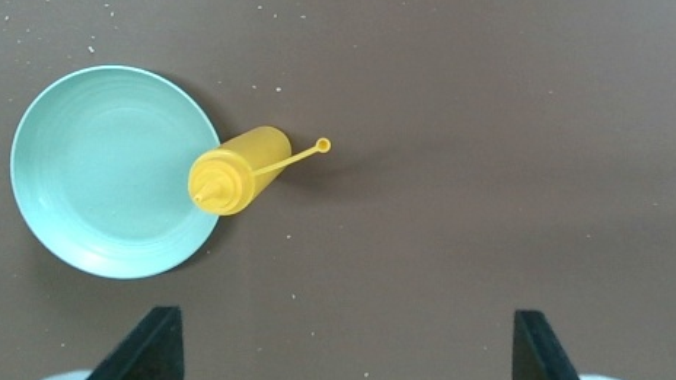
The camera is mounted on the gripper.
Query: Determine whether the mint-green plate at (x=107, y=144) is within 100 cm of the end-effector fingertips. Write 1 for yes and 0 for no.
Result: 1
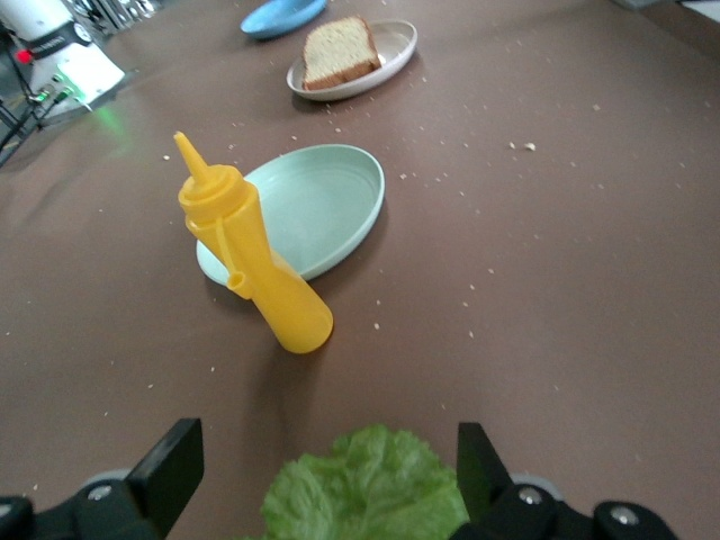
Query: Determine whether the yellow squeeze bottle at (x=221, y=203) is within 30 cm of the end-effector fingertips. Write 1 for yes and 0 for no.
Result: 1
